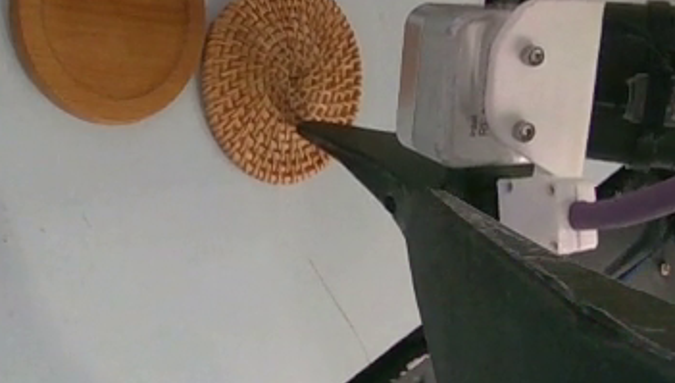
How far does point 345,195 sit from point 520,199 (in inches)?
8.17

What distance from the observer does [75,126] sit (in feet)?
1.04

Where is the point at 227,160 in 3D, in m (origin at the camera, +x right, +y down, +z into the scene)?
(-0.051, -0.014, 0.375)

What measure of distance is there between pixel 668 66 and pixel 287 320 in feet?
0.68

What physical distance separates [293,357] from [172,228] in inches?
3.94

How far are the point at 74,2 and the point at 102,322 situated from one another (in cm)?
13.0

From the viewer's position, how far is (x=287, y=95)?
39.3cm

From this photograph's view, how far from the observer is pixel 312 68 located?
40.4cm

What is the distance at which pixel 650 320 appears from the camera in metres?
0.10

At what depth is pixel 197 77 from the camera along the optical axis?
35.9 centimetres

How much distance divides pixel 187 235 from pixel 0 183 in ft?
0.30

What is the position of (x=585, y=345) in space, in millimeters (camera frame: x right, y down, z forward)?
(25, 16, 94)

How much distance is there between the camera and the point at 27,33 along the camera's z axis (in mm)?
291

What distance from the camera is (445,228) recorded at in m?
0.14

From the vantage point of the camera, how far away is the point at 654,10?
0.978ft

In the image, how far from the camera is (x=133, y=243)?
341 millimetres

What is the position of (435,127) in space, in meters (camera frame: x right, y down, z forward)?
(0.025, -0.017, 0.230)

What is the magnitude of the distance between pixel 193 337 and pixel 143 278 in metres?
0.04
